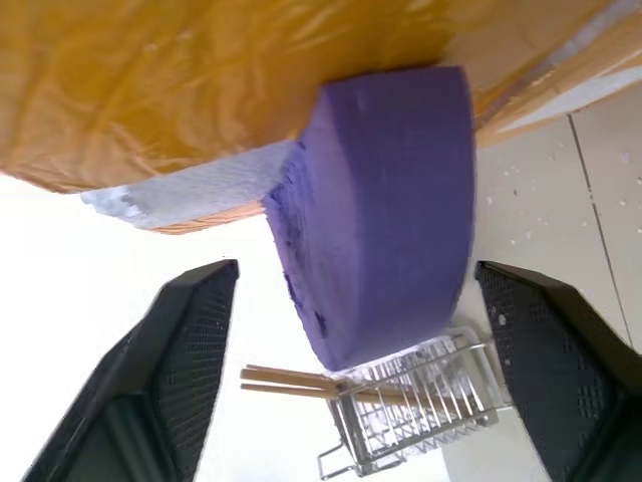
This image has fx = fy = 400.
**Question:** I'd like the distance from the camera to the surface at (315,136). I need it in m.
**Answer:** 0.068

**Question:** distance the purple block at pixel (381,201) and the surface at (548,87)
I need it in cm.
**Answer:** 5.7

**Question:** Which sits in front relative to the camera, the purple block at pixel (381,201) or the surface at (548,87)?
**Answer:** purple block at pixel (381,201)

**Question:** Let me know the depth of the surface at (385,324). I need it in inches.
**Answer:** 3.3

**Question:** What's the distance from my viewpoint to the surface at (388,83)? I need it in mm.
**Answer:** 61

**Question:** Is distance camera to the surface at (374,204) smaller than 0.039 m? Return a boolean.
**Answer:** false

